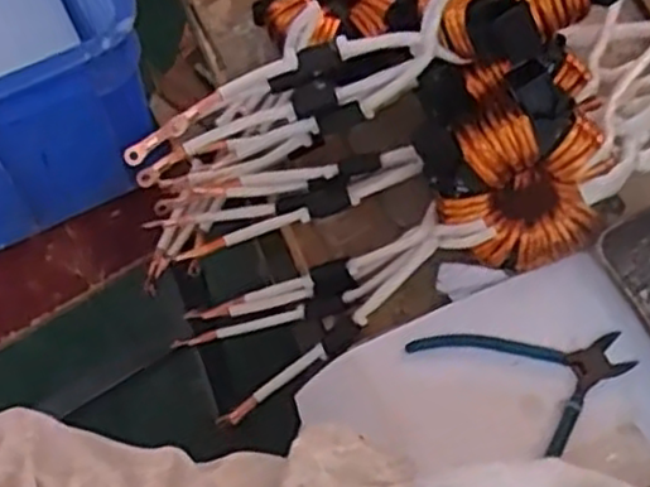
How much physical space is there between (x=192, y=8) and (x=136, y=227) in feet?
0.68

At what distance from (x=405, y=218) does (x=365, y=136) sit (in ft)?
0.26

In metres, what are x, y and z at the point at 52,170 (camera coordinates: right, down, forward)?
(-0.232, -0.062, 0.735)

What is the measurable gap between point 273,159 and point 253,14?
15.6cm

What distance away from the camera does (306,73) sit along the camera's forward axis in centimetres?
59.9

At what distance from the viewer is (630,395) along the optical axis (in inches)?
23.46

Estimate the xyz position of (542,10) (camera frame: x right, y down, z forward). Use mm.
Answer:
(141, -152, 575)

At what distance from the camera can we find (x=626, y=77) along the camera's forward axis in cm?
64.3

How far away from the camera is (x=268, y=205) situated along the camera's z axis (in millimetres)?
647

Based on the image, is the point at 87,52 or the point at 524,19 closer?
the point at 524,19

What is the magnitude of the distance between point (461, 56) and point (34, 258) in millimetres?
413

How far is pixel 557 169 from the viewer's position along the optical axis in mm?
594

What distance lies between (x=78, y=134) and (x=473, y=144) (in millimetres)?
325

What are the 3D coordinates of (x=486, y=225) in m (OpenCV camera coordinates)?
(0.110, -0.013, 0.603)

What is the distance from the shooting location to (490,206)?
0.60 metres

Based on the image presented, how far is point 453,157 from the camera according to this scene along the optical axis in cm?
59.6

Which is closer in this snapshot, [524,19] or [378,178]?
[524,19]

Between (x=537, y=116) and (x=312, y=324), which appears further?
(x=312, y=324)

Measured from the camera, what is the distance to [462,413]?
596 mm

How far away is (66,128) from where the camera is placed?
69.7 centimetres

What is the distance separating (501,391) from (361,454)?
23.0 centimetres
